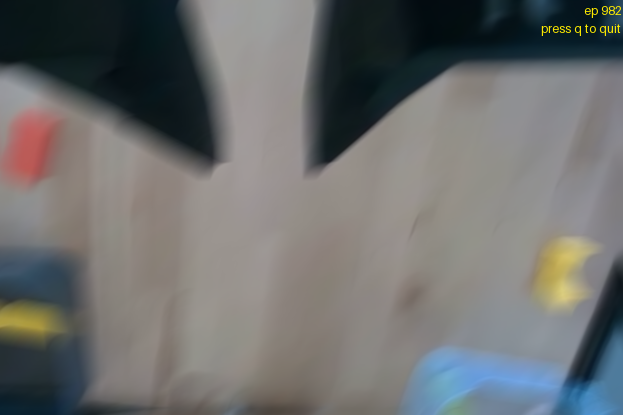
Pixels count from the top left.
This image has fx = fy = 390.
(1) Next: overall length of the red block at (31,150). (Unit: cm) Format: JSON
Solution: {"result_cm": 6.4}
